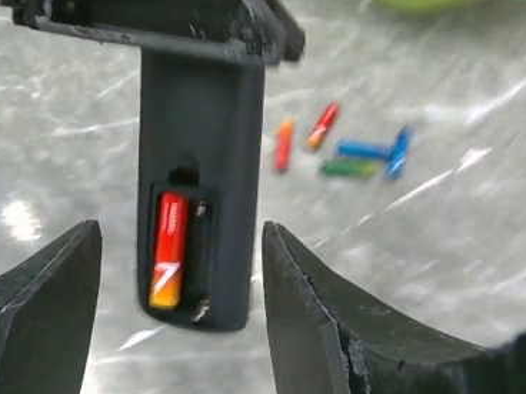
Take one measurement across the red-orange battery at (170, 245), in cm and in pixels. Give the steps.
Physical size ~ 4.5 cm
Endpoints: (163, 309), (176, 194)
Size in pixels = sqrt((176 - 163)**2 + (309 - 194)**2) = 116 px
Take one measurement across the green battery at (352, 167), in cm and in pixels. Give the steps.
Physical size ~ 4.4 cm
Endpoints: (320, 166), (376, 169)
Size in pixels = sqrt((376 - 320)**2 + (169 - 166)**2) = 56 px
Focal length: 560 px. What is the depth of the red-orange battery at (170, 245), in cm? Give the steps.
Depth = focal length * physical size / size in pixels = 560 * 4.5 / 116 = 21.7 cm
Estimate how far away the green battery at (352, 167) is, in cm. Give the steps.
Depth = focal length * physical size / size in pixels = 560 * 4.4 / 56 = 44.0 cm
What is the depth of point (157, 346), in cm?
41.5
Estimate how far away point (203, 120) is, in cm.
19.9
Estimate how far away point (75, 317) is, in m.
0.121
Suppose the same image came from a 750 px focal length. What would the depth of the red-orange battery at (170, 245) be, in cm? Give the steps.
Depth = focal length * physical size / size in pixels = 750 * 4.5 / 116 = 29.1 cm
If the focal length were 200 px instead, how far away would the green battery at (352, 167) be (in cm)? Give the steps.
Depth = focal length * physical size / size in pixels = 200 * 4.4 / 56 = 15.7 cm
